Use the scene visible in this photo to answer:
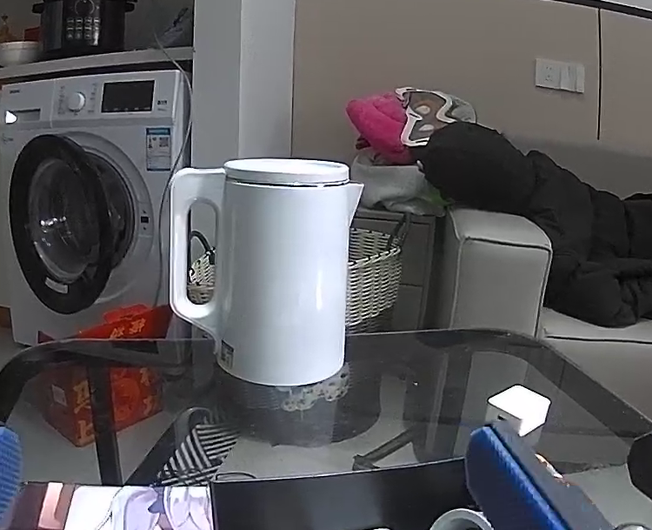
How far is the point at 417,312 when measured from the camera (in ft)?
4.652

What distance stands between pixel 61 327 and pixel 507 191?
1228 millimetres

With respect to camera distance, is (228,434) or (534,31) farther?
(534,31)

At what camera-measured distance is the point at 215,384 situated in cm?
53.8

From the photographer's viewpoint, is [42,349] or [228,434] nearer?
[228,434]

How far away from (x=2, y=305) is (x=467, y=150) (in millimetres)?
1558

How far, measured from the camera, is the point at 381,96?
1.517 m

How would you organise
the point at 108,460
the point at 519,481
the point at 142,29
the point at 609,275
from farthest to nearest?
the point at 142,29 → the point at 609,275 → the point at 108,460 → the point at 519,481

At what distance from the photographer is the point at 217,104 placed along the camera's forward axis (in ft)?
4.071

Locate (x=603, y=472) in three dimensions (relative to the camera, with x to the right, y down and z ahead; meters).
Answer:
(0.253, 0.179, 0.403)

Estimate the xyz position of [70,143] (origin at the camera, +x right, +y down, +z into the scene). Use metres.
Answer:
(-0.603, -0.297, 1.153)

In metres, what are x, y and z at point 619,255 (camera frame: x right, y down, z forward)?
(0.706, -0.024, 1.141)

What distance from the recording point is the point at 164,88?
122.2cm

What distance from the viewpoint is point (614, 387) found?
0.975 m

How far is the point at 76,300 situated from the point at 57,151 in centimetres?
38.7

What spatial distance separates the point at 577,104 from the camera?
156.3 cm

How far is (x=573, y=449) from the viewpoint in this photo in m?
0.445

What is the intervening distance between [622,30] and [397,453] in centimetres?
169.2

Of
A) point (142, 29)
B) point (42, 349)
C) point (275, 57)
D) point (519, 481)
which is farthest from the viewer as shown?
point (142, 29)

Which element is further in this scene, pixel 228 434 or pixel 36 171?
pixel 36 171

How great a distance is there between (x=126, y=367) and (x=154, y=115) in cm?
85.2

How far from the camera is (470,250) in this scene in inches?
37.79

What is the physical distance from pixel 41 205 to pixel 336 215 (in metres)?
1.156
